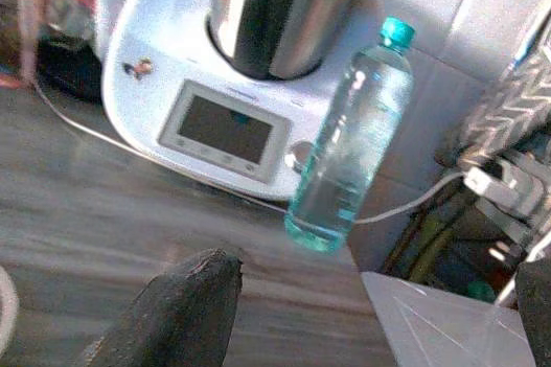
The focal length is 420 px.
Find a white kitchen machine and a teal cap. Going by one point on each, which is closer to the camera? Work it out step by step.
White kitchen machine: pixel (200, 113), depth: about 44.9 cm
Teal cap: pixel (397, 32), depth: about 37.1 cm
Compare the depths: 37.1 < 44.9
Answer: teal cap
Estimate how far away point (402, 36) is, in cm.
37.2
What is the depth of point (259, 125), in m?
0.47
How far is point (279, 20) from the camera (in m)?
0.44
